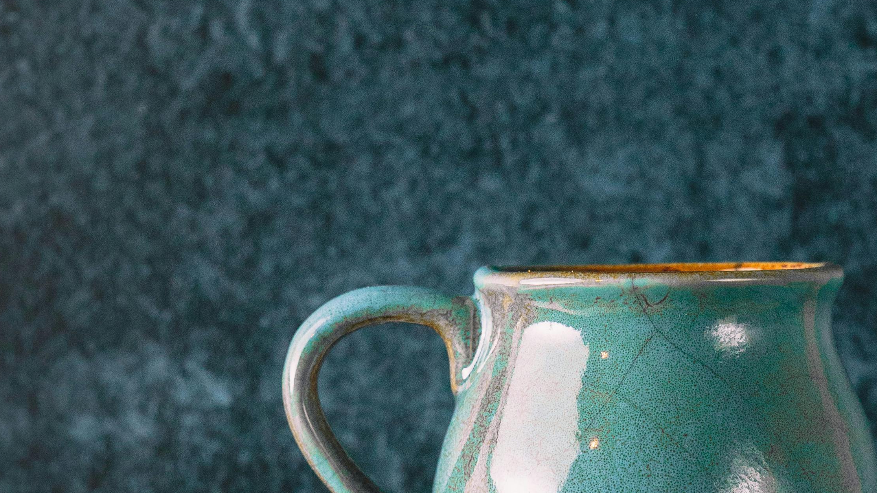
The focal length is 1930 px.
How far apart are the teal ceramic mug at [626, 465] and the mug rim at [658, 270] in real space, point to point?
A: 1.9 inches
B: 4.2 inches
A
From the image, estimate how long the mug rim really is.
A: 1.5 inches
B: 2.8 inches
B
